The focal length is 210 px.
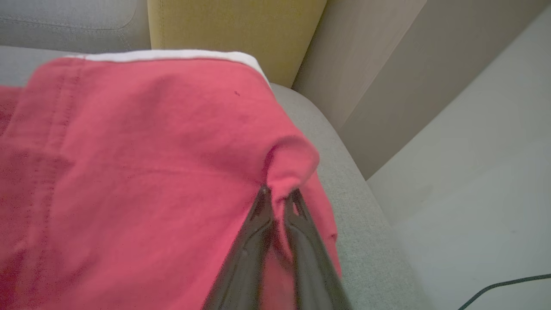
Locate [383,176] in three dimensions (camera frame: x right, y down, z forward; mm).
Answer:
(294, 11, 576)

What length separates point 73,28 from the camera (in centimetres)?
34.6

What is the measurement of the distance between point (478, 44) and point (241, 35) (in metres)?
0.39

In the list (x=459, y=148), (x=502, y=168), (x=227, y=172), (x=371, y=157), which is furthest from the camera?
(x=371, y=157)

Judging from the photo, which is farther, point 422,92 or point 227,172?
point 422,92

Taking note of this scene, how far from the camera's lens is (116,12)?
39.4cm

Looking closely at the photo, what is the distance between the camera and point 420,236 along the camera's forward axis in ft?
1.63

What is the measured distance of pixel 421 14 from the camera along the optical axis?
10.27 inches

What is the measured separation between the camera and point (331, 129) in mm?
358

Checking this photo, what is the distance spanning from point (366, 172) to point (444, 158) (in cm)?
17.6

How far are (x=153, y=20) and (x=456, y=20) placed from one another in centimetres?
47.0

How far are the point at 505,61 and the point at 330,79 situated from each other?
30.1cm

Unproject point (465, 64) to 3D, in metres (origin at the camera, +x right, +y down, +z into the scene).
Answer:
(0.324, -0.185, 0.347)

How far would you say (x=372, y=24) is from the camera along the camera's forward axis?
322 mm

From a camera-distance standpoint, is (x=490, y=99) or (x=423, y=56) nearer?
(x=423, y=56)

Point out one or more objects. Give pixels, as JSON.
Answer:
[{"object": "red garment", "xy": [129, 172]}]

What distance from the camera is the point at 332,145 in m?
0.32

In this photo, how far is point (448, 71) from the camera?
0.35 m
